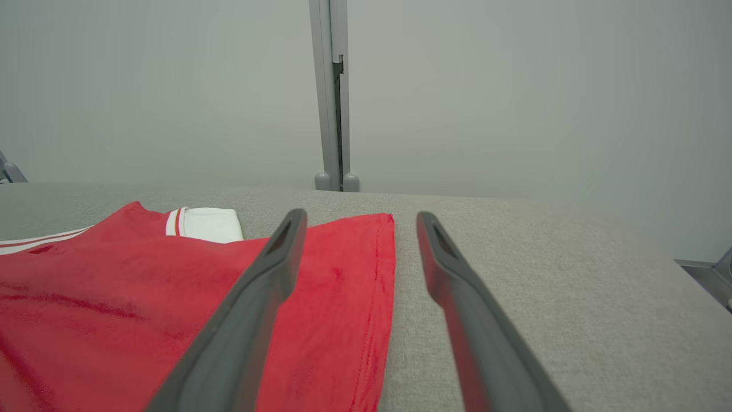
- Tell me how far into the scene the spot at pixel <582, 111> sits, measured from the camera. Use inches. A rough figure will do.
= 21
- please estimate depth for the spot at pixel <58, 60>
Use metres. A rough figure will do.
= 0.58
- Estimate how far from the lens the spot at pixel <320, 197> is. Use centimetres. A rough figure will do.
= 38
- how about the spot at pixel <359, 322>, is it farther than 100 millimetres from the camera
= yes
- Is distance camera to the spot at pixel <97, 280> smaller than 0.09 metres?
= no
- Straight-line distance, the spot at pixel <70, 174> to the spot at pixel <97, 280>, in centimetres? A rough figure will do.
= 86
